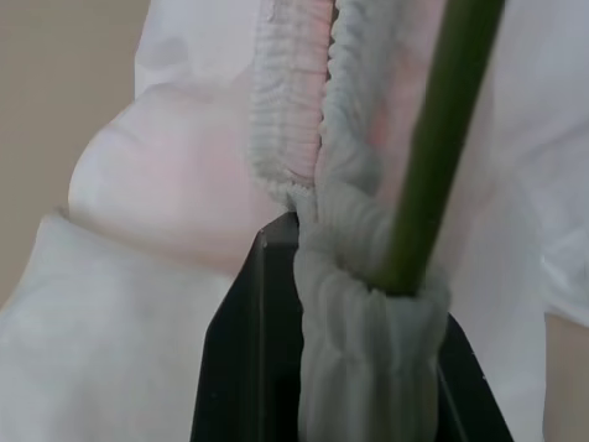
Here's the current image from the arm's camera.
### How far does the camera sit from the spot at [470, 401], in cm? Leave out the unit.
6.4

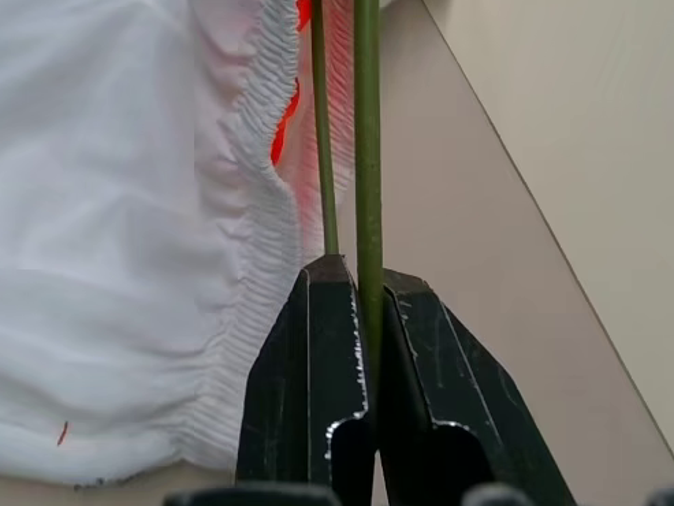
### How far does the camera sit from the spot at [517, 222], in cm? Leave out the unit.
27.3

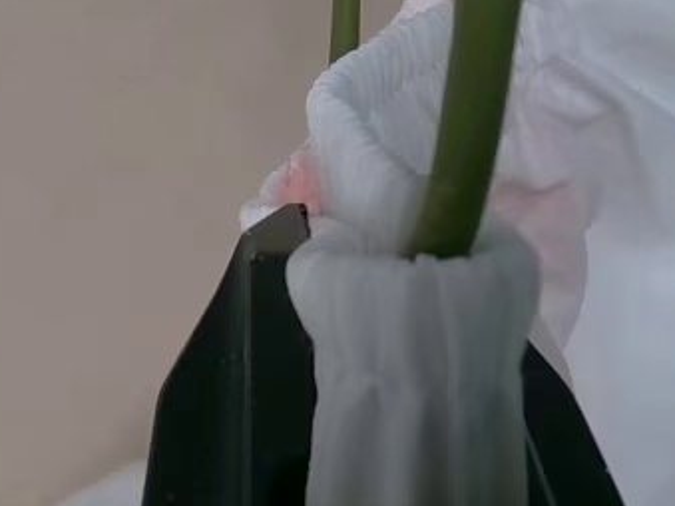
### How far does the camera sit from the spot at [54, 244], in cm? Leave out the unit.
28.1

